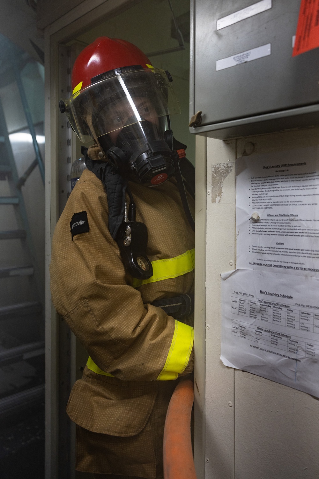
width of the red helmet located at (116, 90) in scene ... 27.4 centimeters.
longest side of the white label on cabinet located at (244, 57) ... 9.1 centimeters.
farther object (the coat pocket flap | the white label on cabinet located at (244, 57)) ... The coat pocket flap.
